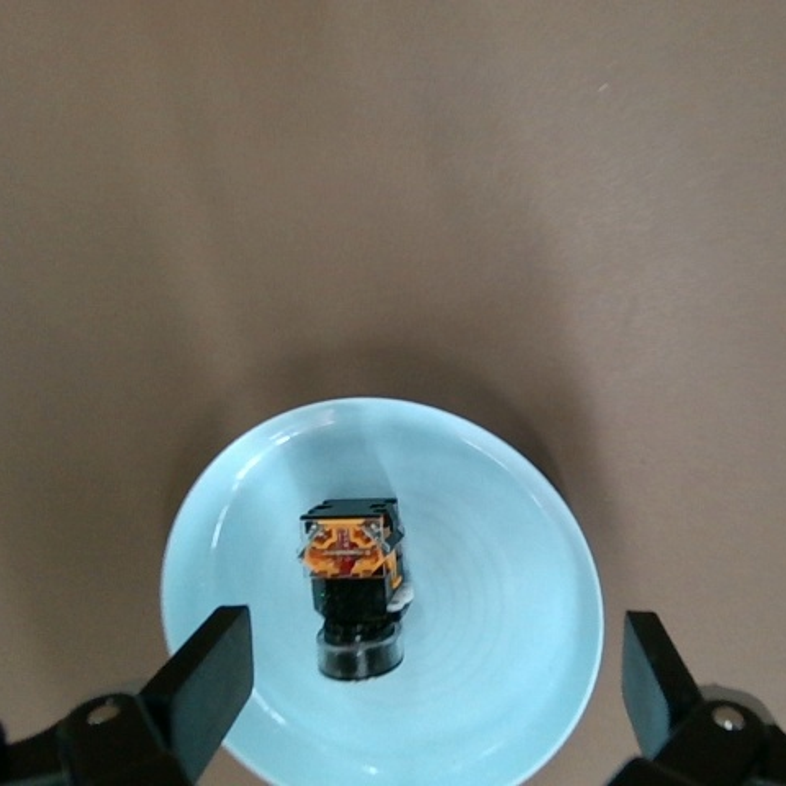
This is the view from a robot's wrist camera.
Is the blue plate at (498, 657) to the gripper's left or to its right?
right
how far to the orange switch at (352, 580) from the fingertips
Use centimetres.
around 8.7 centimetres
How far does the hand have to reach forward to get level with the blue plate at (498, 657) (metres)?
around 0.102 metres
